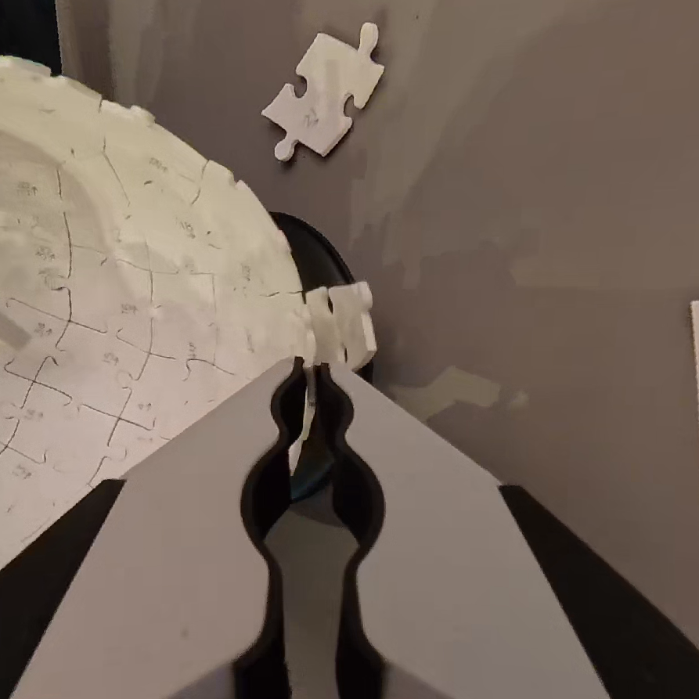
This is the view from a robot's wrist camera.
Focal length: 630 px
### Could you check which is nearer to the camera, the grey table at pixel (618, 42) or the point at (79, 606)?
the point at (79, 606)

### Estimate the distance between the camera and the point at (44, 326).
0.180 meters

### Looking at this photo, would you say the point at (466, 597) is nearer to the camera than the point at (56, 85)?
yes

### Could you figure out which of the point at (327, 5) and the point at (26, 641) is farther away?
the point at (327, 5)

